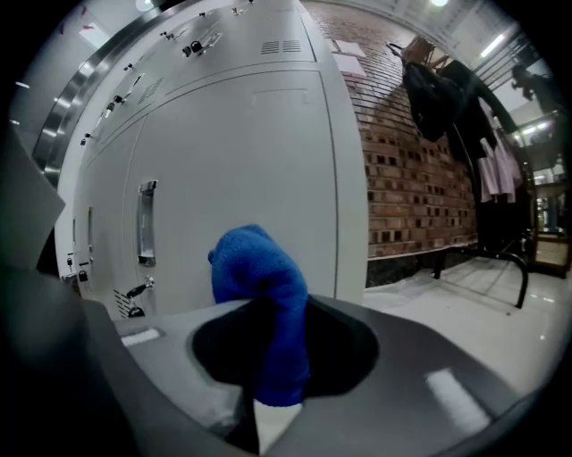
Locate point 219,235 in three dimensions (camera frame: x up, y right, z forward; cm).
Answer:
(-0.7, -6.2, 11.8)

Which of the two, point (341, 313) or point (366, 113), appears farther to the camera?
point (366, 113)

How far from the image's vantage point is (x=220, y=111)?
12.0 centimetres

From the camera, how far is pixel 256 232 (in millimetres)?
106

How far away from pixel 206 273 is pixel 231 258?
0.05m

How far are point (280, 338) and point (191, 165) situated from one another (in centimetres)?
18.4

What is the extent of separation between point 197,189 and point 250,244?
0.09 m

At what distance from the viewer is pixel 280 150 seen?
0.12 metres

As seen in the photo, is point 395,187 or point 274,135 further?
point 395,187

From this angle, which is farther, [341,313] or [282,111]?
[282,111]

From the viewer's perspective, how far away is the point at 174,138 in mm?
123

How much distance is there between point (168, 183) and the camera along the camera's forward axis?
12.3 centimetres

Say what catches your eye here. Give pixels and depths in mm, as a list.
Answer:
- blue cloth (260,269): 88 mm

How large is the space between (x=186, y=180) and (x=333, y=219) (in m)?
0.15

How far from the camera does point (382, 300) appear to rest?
377 millimetres

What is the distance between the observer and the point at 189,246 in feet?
0.40

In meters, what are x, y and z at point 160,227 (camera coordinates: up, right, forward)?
(0.001, -0.145, 0.123)

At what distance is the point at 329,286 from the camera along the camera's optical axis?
113mm
